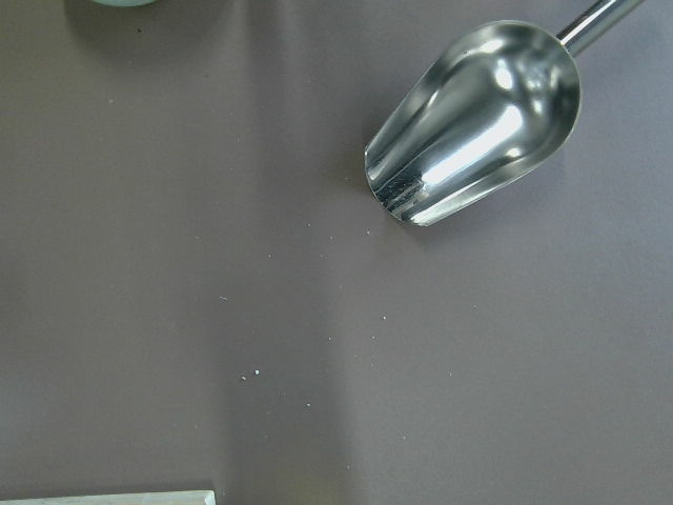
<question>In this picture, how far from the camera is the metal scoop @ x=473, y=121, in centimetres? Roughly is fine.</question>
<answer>32 cm from the camera.</answer>
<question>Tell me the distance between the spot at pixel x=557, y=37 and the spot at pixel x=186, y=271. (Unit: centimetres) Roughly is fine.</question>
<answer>Roughly 30 cm.</answer>
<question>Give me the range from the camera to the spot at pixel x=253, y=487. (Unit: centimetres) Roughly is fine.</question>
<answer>36 cm or so.</answer>
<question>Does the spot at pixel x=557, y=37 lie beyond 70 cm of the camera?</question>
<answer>no</answer>
